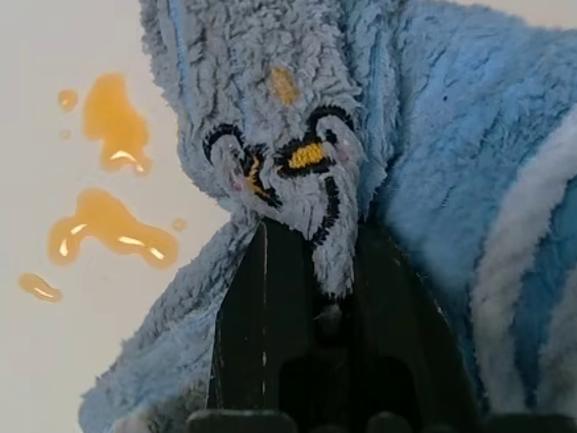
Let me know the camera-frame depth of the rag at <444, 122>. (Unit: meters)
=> 0.12 m
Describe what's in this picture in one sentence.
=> A dark gripper is pinching a fuzzy blue-grey cloth with an embroidered face, next to some orange liquid spilled on a pale surface.
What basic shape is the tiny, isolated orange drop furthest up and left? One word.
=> Round
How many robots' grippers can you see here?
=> Just one
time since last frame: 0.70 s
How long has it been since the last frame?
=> 0.70 s
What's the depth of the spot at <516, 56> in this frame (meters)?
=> 0.11 m
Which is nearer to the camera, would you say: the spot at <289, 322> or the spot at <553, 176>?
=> The spot at <289, 322>
